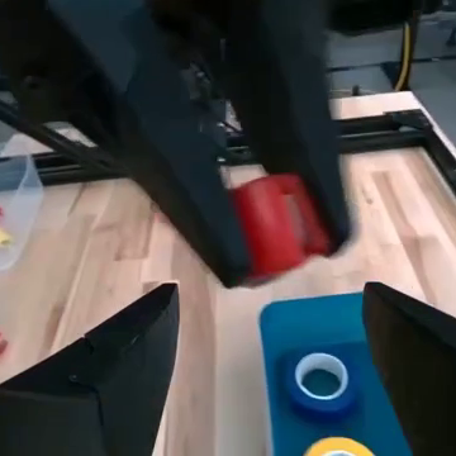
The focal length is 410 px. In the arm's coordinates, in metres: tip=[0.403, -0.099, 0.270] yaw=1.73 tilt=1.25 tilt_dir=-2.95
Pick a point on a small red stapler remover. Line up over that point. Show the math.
Small red stapler remover: at (271, 227)
Spot straight below the gripper: (279, 300)
Error right in the image: about -0.002 m
Error up in the image: about -0.016 m (measured parallel to the ground, though from here the point appears above the landing spot)
Image right, in the arm's axes = (cos(yaw), sin(yaw)) = (cos(1.73), sin(1.73)) = (-0.159, 0.987)
Image up, in the arm's axes = (-sin(yaw), cos(yaw)) = (-0.987, -0.159)
Move = error right * image right + error up * image up = -0.002 * (-0.159, 0.987) + (-0.016) * (-0.987, -0.159) = (0.016, 0.001) m
New position = tip + move = (0.403, -0.099) + (0.016, 0.001) = (0.419, -0.098) m
Distance to move = sqrt(0.016^2 + 0.001^2) = 0.016 m
Lined up to begin with (within 0.02 m)? 0.016 < 0.02, so yes
